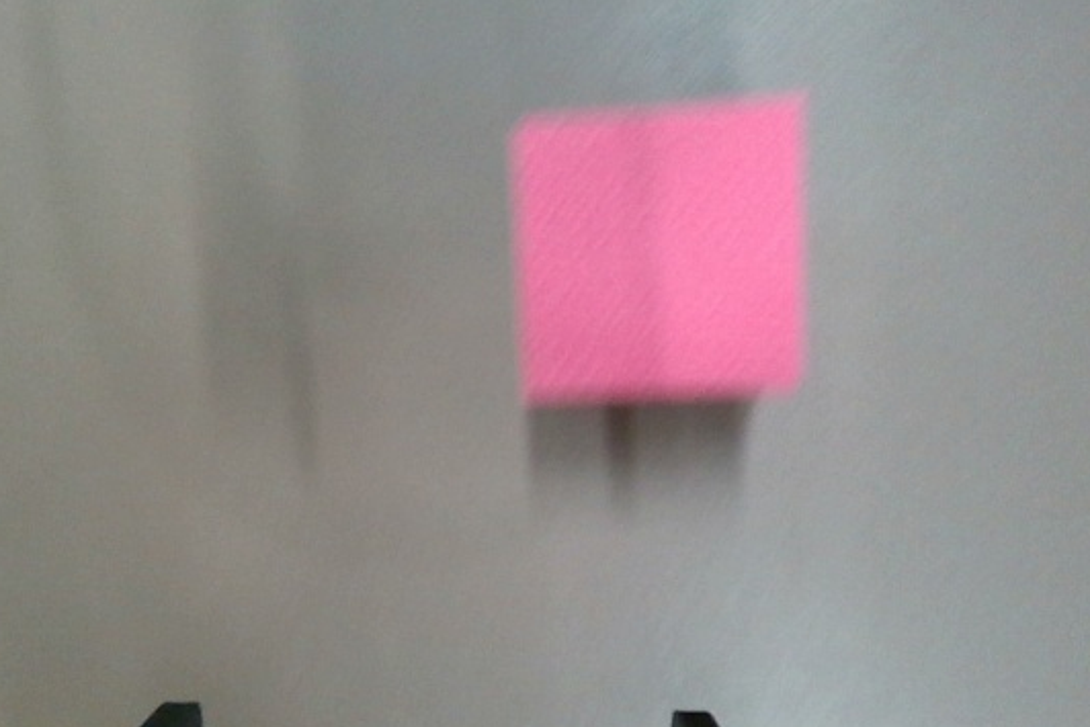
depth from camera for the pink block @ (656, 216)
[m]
0.169 meters
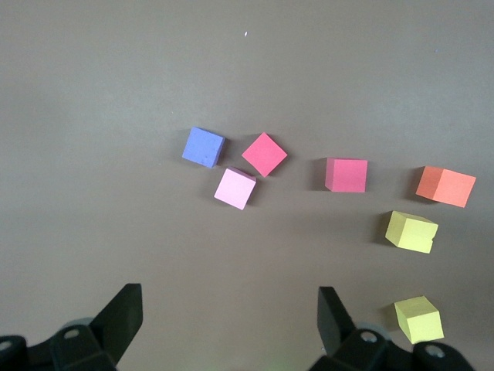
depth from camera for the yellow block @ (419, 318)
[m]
0.588 meters
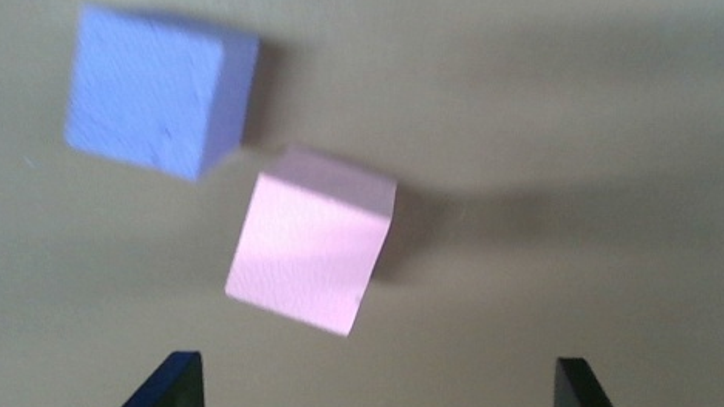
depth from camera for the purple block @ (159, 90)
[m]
0.239 meters
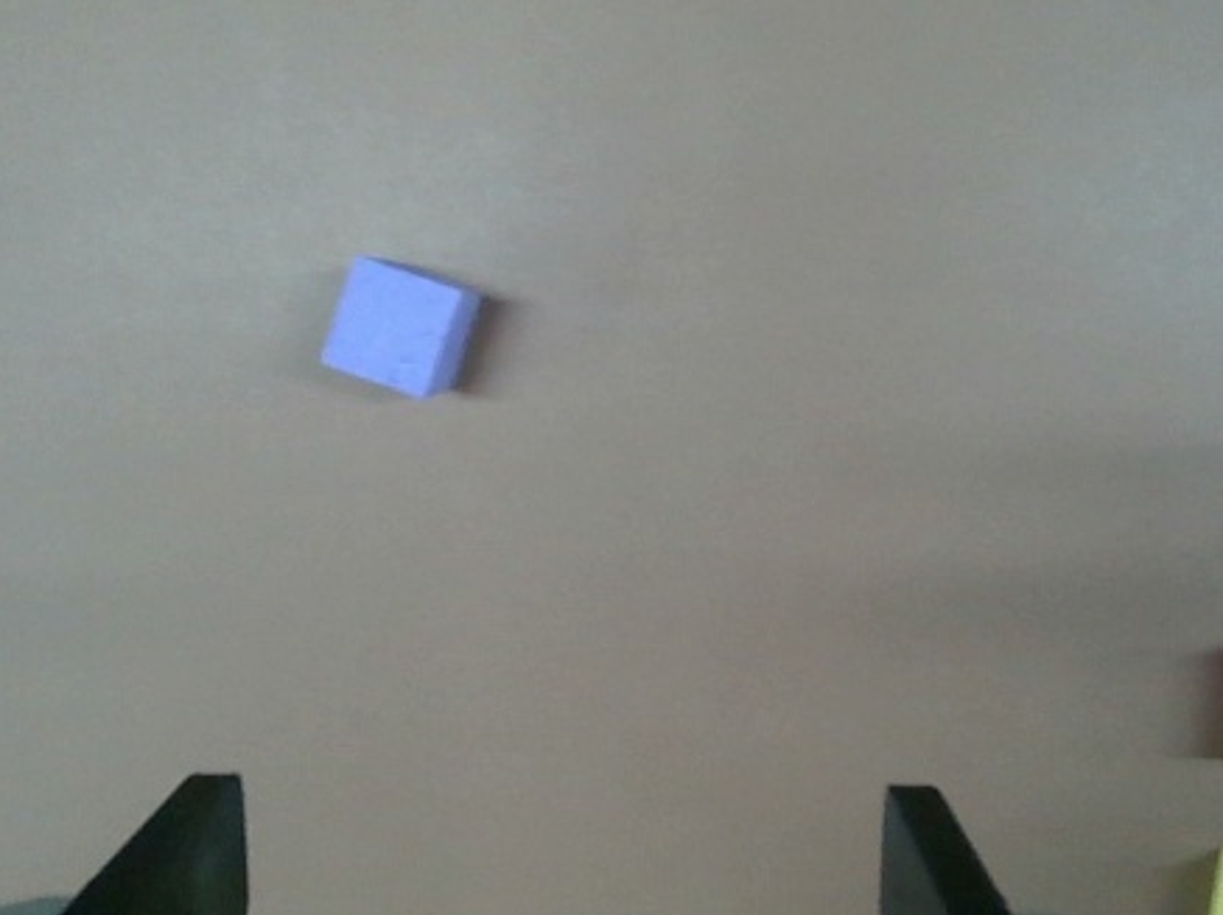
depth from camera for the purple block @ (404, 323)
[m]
0.567 meters
